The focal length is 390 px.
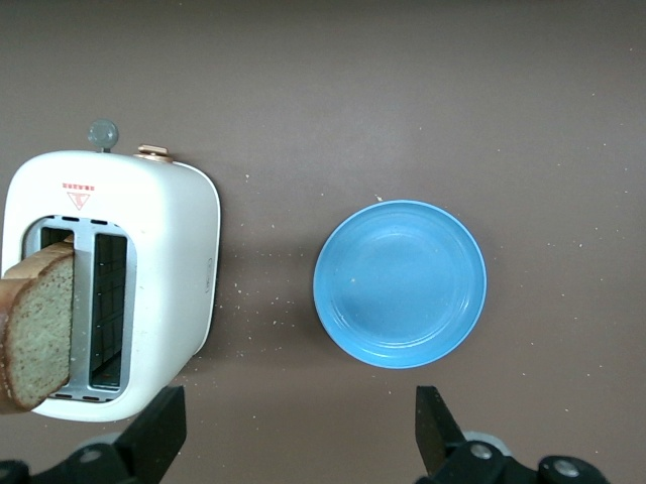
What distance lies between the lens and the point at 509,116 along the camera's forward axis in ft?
1.471

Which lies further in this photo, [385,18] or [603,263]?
[603,263]

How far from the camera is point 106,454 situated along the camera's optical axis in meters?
0.104

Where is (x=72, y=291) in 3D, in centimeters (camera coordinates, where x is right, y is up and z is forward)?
(-20.2, -3.6, 30.8)

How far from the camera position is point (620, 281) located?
47.8cm

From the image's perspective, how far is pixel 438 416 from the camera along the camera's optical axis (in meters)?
0.123

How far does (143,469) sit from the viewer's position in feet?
0.382

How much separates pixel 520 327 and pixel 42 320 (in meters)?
0.492

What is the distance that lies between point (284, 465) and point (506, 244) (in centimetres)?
39.7

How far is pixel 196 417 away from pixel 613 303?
0.542 m

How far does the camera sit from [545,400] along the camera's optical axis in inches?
19.61

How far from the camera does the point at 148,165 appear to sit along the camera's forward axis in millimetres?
315

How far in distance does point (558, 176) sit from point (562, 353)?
221mm

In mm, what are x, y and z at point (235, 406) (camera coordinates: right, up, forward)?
(-115, -203, 492)

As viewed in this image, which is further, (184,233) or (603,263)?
(603,263)

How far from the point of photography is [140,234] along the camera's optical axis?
0.298m

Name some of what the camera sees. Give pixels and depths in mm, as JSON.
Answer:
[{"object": "toaster", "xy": [111, 281], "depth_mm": 332}]
